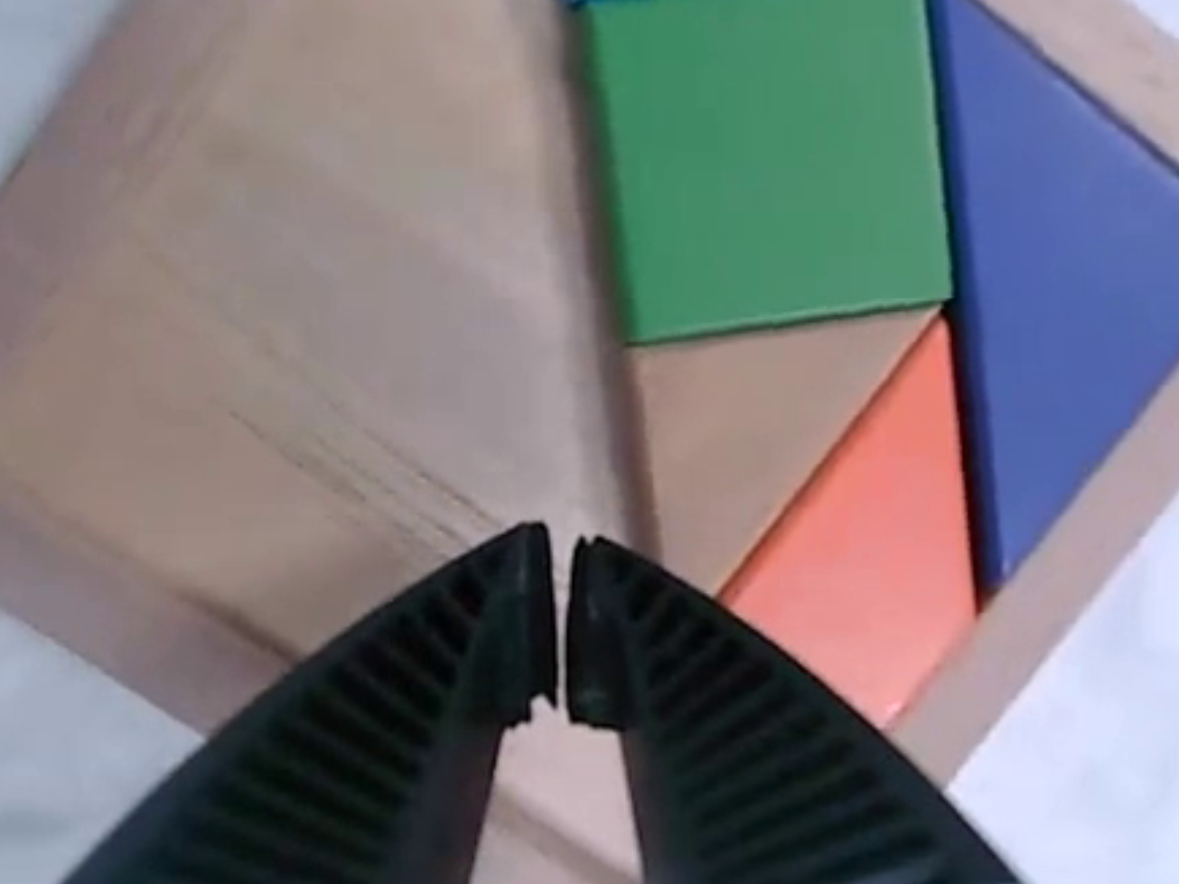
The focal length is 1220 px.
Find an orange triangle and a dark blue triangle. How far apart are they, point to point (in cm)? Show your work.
Orange triangle: at (882, 551), depth ≈ 13.2 cm
Dark blue triangle: at (1074, 294), depth ≈ 13.0 cm
Difference across the image ≈ 3.4 cm
Depth difference = 13.2 - 13.0 = 0.2 cm
Total distance = √(difference across the image² + depth difference²) = √(3.4² + 0.2²) = 3.4 cm
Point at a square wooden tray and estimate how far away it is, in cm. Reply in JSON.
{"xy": [258, 321], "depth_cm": 13.3}
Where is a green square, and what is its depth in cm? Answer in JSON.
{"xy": [771, 147], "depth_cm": 12.7}
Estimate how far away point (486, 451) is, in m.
0.136
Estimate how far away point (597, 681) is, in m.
0.117
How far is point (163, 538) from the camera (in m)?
0.134
